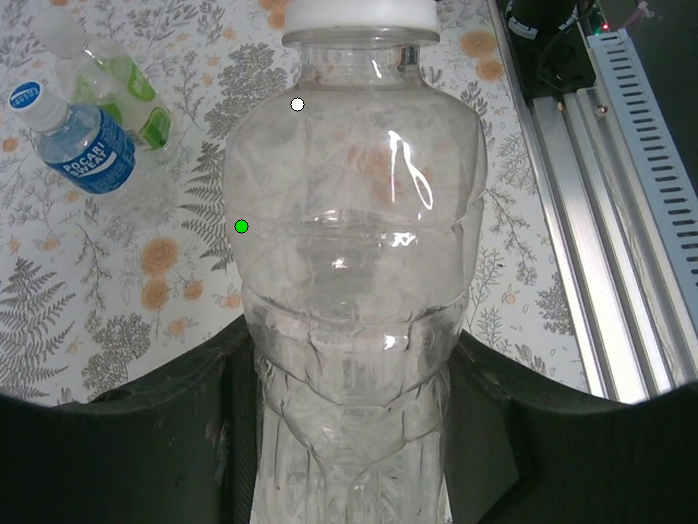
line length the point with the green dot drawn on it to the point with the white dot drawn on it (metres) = 0.026
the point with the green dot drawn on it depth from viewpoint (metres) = 0.086
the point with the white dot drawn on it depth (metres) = 0.080
